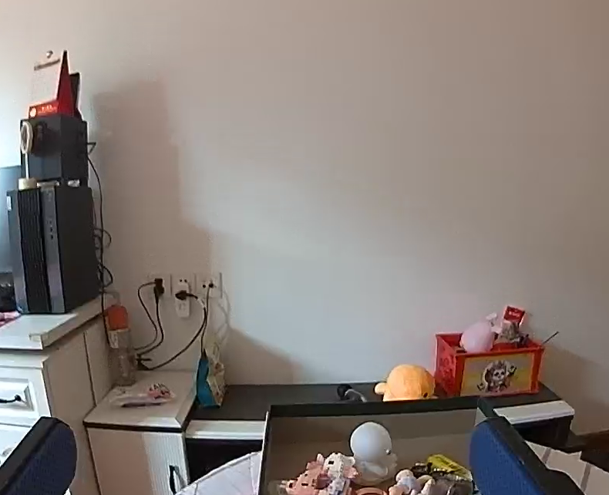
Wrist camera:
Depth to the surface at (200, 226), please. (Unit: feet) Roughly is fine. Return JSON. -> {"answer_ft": 5}
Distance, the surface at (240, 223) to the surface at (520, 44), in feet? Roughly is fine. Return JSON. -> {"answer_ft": 4}
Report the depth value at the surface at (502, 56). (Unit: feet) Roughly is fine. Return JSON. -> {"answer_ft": 5}
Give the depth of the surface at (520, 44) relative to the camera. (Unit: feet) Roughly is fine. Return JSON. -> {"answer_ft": 5}
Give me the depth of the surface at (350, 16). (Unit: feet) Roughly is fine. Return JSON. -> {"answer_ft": 5}
